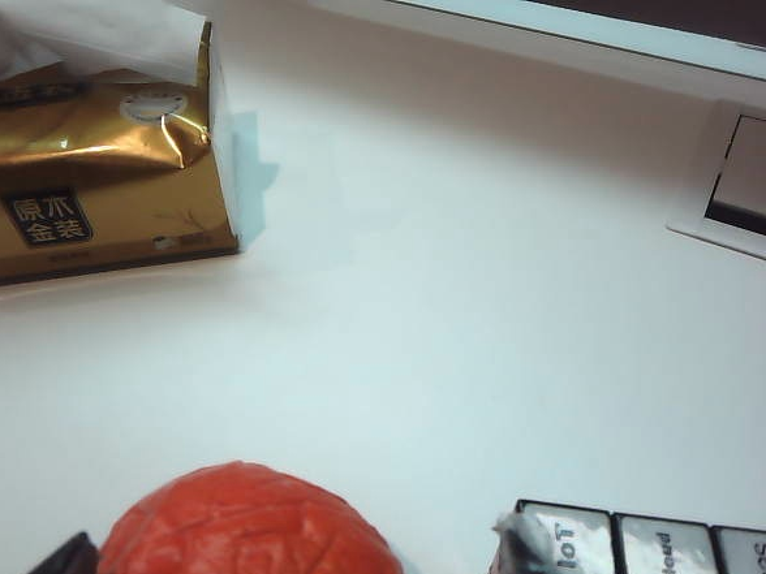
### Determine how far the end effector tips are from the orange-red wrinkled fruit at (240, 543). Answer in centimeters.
1.0 centimeters.

